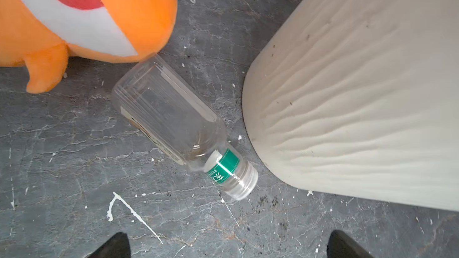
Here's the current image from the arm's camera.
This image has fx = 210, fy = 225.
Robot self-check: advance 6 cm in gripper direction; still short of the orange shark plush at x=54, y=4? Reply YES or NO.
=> YES
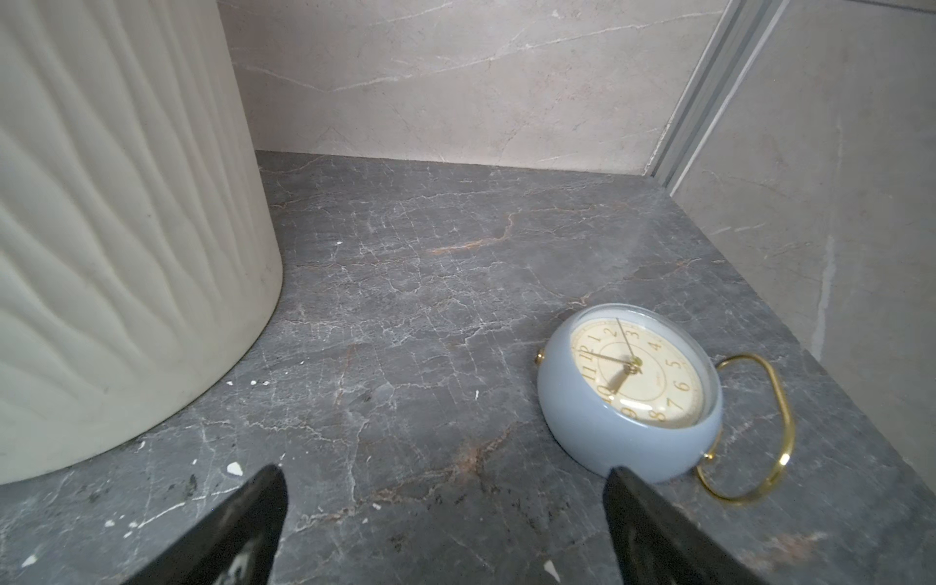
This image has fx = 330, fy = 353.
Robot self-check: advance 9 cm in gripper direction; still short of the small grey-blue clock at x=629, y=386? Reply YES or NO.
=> NO
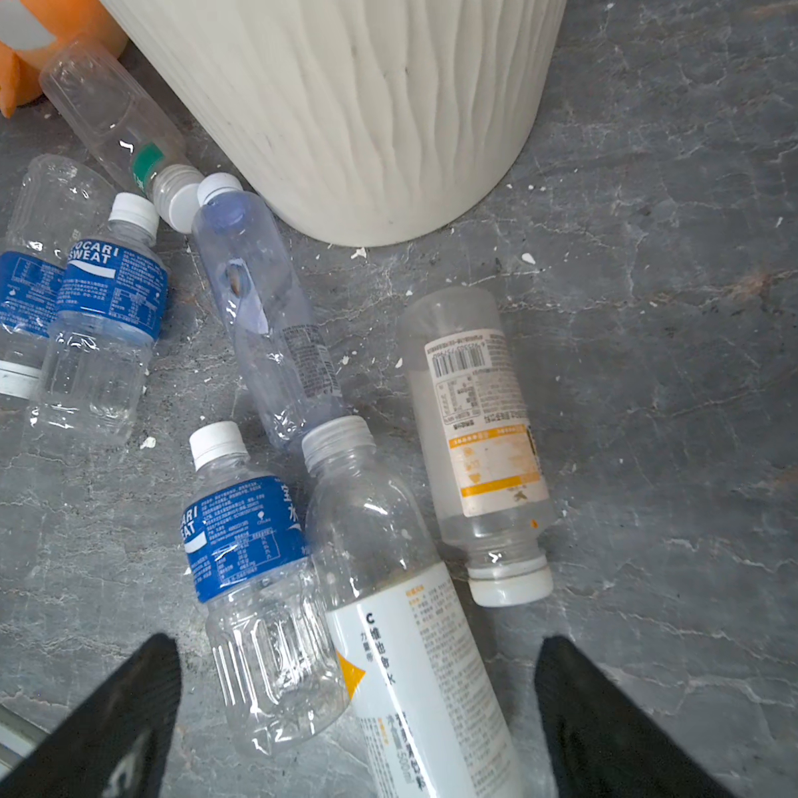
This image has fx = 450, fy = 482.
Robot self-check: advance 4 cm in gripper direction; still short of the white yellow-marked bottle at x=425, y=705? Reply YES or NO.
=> YES
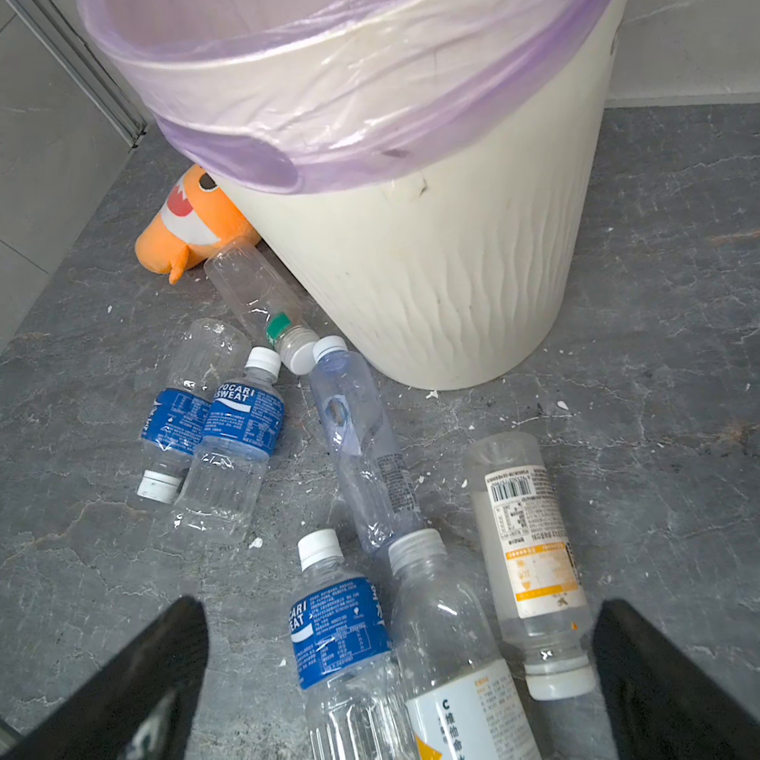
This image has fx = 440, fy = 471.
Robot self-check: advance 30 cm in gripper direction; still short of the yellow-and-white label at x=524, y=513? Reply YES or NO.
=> NO
